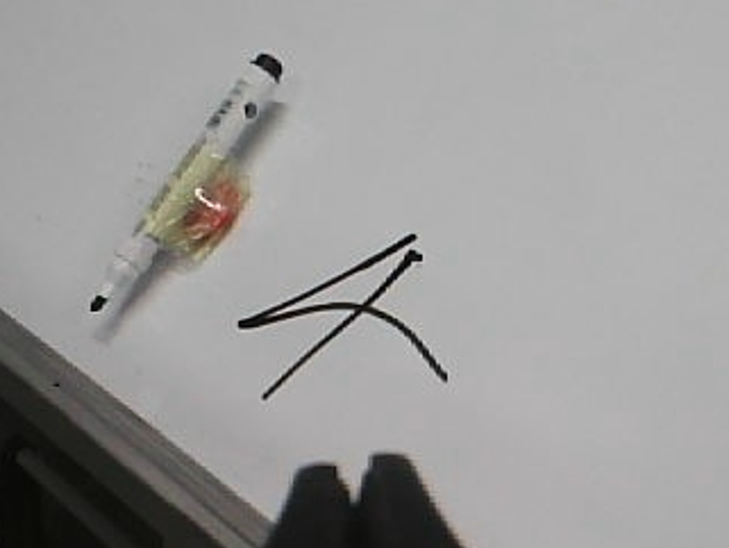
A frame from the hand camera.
1. I'm wondering how far the spot at pixel x=207, y=153 is from the spot at pixel x=173, y=23. I need it in centimeters.
Around 11.1 cm.
2. Report the point-to-point distance between the spot at pixel x=262, y=148 and the spot at pixel x=91, y=253. I need it in centimeters.
9.2 cm
3. how far away is the spot at pixel x=269, y=344 from the spot at pixel x=714, y=42
I need it in centimeters.
Estimated: 20.4 cm.
4. Need the camera-distance difference: the spot at pixel x=262, y=148 minus the spot at pixel x=711, y=540. I need it in centimeters.
I'd say 14.4 cm.
5. Checking: how far is the spot at pixel x=207, y=153 from my camera right now? I need it in centimeters.
About 46.5 cm.
